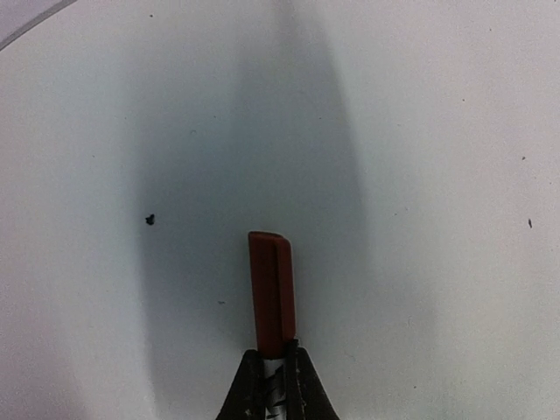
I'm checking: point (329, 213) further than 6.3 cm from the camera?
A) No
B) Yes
B
